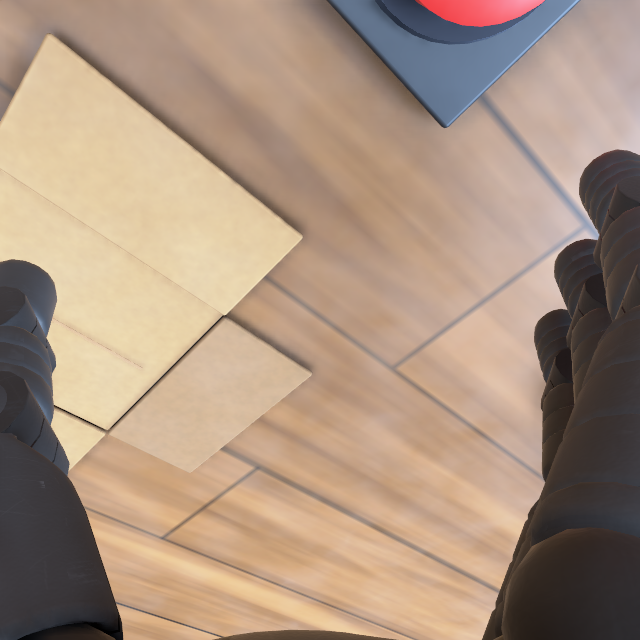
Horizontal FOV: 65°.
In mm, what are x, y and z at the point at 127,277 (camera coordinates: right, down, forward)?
(-92, -20, 240)

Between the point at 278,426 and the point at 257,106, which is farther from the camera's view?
the point at 278,426

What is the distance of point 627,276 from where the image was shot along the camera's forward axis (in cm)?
8.1

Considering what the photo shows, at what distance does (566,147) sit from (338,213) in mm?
98

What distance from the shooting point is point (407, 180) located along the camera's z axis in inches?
8.51

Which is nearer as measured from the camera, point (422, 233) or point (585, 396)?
point (585, 396)

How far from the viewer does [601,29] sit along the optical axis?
183 mm

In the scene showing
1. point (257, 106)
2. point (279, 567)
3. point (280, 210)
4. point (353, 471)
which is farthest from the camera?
point (279, 567)

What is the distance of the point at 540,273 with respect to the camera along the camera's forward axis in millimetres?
246

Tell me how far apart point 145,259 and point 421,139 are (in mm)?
132

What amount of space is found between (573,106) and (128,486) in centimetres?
33.9

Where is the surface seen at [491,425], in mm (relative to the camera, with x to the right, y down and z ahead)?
(107, 66, 314)

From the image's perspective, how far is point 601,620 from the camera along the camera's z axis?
3.8 centimetres

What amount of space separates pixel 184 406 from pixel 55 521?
0.224 meters

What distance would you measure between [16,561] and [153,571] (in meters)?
0.410

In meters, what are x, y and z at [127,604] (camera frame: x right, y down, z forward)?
(-0.174, 0.257, 0.455)

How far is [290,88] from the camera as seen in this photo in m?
0.193

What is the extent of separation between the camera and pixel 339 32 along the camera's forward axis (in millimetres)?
182

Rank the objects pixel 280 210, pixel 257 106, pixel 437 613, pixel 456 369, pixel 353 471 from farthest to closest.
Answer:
pixel 437 613 → pixel 353 471 → pixel 456 369 → pixel 280 210 → pixel 257 106

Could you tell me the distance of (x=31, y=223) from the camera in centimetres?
22.2

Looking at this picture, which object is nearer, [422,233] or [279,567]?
[422,233]

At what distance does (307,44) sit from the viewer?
184mm

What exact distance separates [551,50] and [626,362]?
171mm
